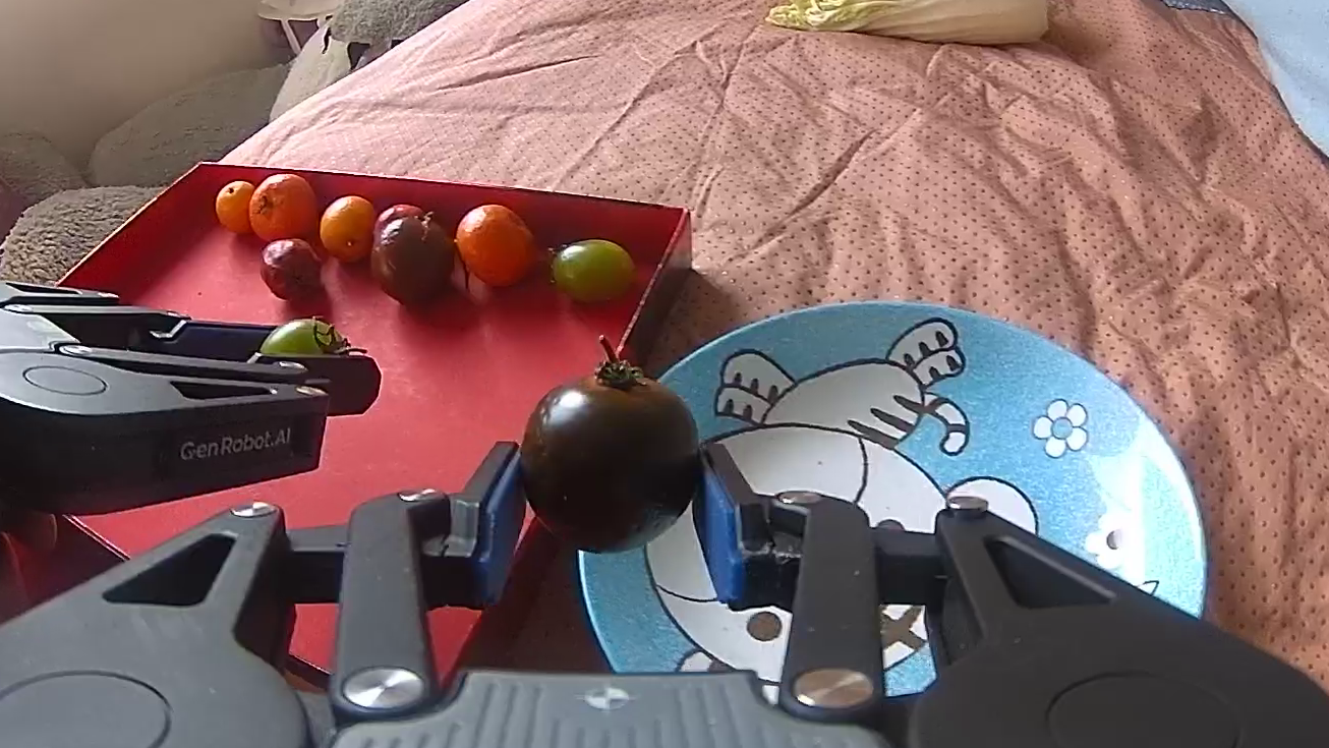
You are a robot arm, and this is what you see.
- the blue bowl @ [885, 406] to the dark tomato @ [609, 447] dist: 188 mm
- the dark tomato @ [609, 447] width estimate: 33 mm
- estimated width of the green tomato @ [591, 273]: 36 mm
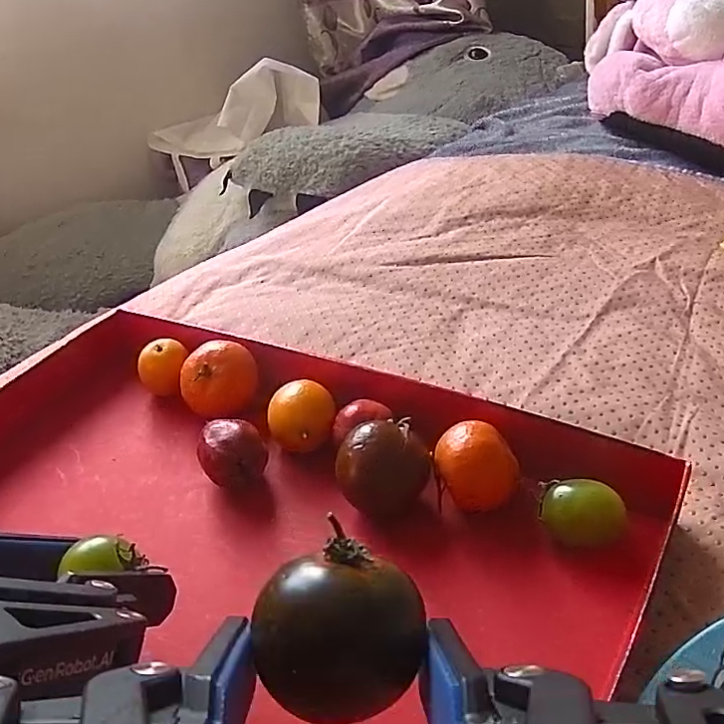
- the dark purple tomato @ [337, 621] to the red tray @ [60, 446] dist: 302 mm
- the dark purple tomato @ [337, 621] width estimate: 32 mm
